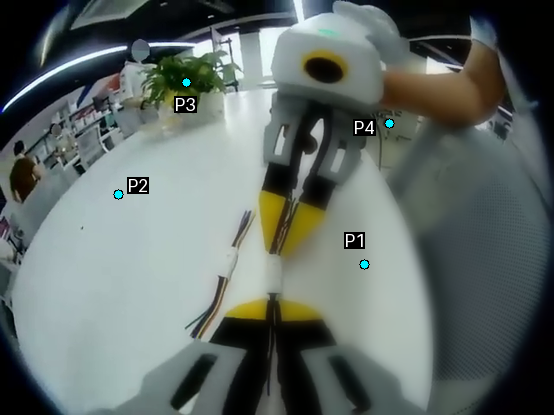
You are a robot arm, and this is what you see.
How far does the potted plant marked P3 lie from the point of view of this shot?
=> 45.5 cm
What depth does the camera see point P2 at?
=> 30.7 cm
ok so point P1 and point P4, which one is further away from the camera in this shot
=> point P4
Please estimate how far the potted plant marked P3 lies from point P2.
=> 44.1 cm
